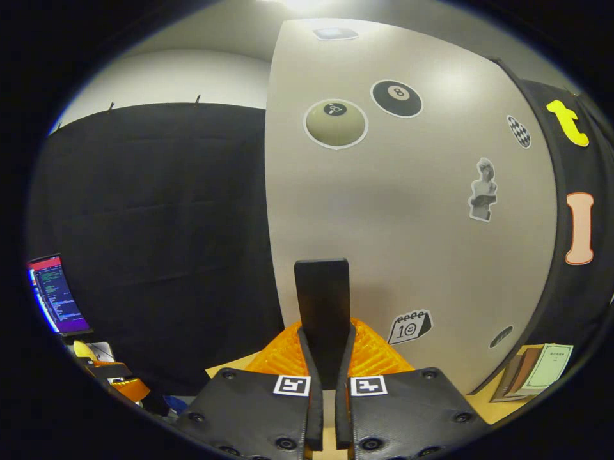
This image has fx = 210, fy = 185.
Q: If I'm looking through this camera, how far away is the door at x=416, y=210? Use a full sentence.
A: Measured from the camera, the door at x=416, y=210 is 13.0 centimetres away.
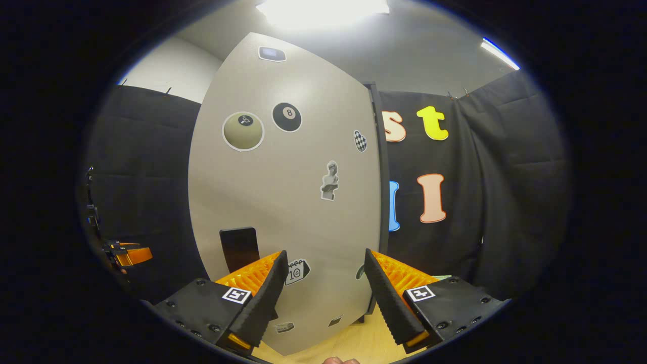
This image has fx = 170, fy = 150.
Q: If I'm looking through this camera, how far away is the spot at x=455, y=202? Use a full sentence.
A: Measured from the camera, the spot at x=455, y=202 is 74.8 centimetres away.
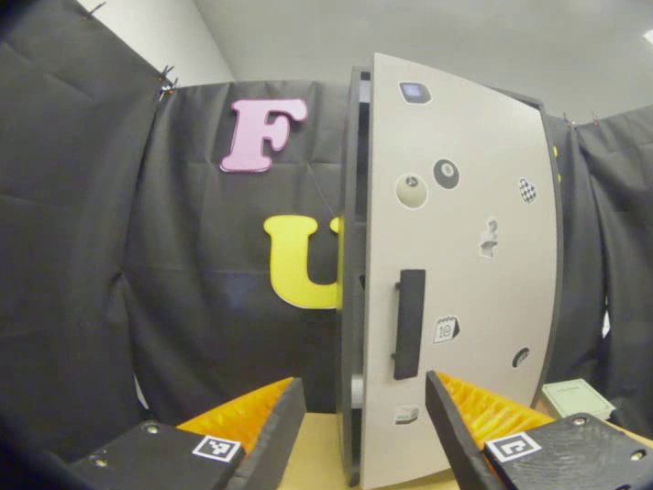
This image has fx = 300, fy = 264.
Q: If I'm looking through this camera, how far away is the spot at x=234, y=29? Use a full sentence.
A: Measured from the camera, the spot at x=234, y=29 is 166.1 centimetres away.
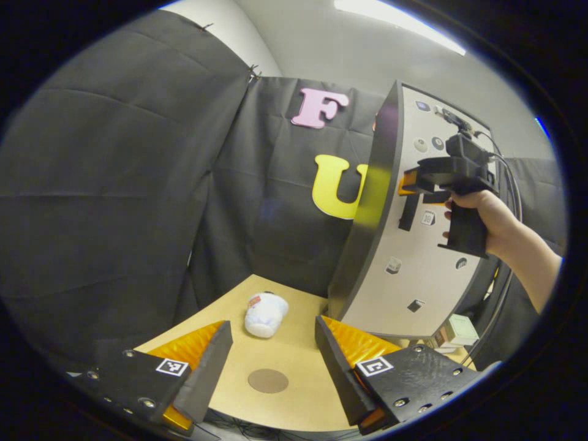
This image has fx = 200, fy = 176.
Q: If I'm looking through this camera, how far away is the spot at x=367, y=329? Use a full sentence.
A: Measured from the camera, the spot at x=367, y=329 is 45.0 centimetres away.
